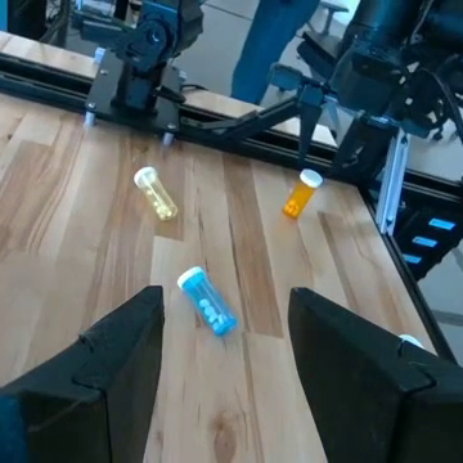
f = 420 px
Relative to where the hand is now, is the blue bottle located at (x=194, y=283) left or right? Left.
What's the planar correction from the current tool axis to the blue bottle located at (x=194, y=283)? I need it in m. 0.012 meters left, 0.118 meters down.
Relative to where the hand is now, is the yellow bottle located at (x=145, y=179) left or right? Left.
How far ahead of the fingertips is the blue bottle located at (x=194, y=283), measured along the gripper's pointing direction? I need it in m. 0.251 meters.
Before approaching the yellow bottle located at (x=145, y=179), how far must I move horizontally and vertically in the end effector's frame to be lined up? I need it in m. 0.068 meters left, 0.046 meters down.
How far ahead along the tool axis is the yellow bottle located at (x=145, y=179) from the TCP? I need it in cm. 36.9 centimeters.
